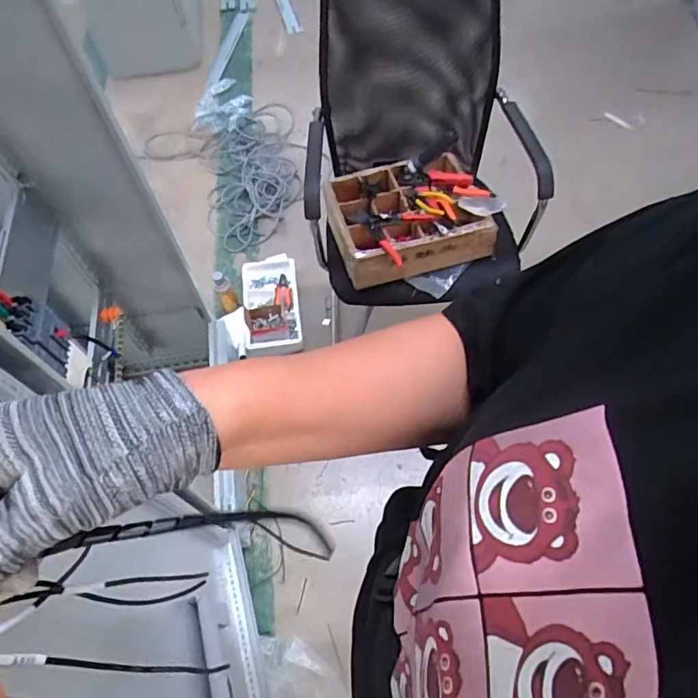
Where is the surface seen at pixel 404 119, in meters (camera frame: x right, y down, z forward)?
(0.135, -0.556, 1.257)

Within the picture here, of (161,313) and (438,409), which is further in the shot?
(161,313)

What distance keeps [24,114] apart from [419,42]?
2.930ft

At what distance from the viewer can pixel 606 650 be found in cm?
17.4

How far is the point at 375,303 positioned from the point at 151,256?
52.3 centimetres

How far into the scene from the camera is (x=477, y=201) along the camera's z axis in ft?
3.792

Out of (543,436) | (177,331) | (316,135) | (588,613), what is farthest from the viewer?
(177,331)

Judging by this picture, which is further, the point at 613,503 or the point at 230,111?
the point at 230,111

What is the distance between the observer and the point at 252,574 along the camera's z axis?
1.270m

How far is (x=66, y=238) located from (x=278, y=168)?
95.6cm

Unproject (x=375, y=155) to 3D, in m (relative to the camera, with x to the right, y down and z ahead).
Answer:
(0.069, -0.503, 1.349)

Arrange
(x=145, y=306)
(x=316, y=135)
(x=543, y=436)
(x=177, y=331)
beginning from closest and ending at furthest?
(x=543, y=436) → (x=316, y=135) → (x=145, y=306) → (x=177, y=331)

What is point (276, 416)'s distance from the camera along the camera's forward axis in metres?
0.263

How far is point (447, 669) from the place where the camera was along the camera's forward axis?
21.5 cm

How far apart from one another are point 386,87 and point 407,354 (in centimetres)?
102.8

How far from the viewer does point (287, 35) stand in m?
2.126

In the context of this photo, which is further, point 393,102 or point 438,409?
point 393,102

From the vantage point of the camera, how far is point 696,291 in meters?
0.261

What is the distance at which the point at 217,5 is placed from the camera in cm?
217.0

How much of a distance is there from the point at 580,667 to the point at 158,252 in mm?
1171

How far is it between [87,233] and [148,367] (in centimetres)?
56.2

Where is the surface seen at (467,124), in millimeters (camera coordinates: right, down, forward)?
(325, -615, 1420)

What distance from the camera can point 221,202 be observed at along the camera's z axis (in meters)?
1.887
